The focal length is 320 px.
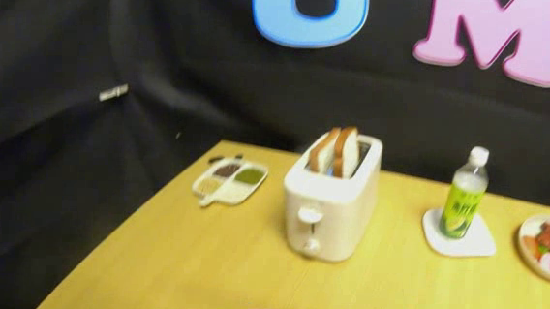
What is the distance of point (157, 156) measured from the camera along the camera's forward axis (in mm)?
1088

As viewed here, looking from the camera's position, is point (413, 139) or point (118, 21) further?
point (118, 21)

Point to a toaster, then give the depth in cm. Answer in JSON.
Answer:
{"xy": [330, 212], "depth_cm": 46.5}

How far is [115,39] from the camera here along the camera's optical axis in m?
0.897

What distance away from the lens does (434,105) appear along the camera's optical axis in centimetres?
68.0

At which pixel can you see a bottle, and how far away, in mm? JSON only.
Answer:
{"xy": [465, 196], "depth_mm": 472}

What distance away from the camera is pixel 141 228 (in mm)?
666

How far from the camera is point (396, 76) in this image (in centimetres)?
68.7

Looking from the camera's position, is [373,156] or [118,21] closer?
[373,156]

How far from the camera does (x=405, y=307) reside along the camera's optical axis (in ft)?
1.347

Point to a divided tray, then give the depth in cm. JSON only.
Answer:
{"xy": [229, 180], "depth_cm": 80.2}

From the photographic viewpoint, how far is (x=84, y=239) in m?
0.922

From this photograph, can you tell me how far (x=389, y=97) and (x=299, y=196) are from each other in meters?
0.412

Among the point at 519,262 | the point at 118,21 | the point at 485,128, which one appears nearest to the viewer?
the point at 519,262

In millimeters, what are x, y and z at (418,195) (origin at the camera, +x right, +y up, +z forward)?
(342, -106, 698)

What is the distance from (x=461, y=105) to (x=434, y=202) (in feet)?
0.912

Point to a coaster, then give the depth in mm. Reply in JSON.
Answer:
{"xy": [458, 238], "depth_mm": 521}

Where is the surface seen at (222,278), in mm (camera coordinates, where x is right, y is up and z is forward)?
(-101, -245, 518)

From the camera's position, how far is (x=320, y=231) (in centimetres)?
49.4

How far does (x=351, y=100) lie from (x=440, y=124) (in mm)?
232

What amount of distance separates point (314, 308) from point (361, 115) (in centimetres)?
54.6
